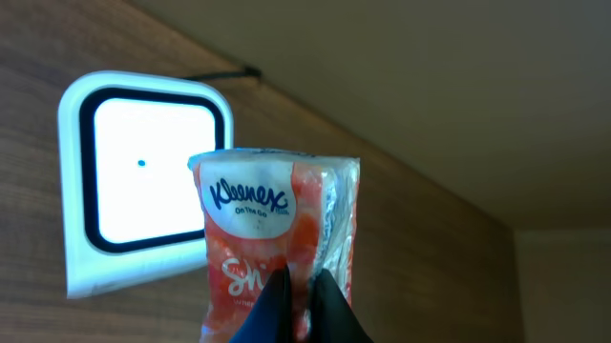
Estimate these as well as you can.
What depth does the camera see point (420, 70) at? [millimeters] Relative to the camera, point (420, 70) sits at a depth of 276mm.
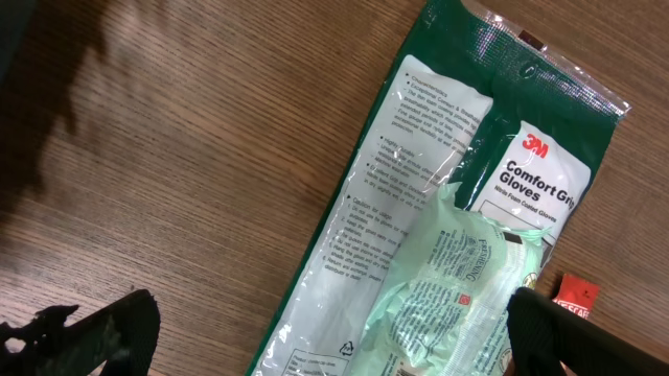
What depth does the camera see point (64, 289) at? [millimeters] Relative to the camera, point (64, 289) sits at a depth of 169mm.
